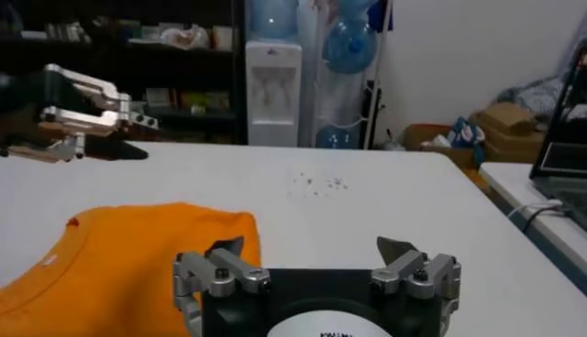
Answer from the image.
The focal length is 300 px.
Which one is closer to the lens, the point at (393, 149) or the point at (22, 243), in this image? the point at (22, 243)
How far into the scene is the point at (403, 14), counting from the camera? 6.0 ft
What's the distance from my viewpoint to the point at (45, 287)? 1.1 ft
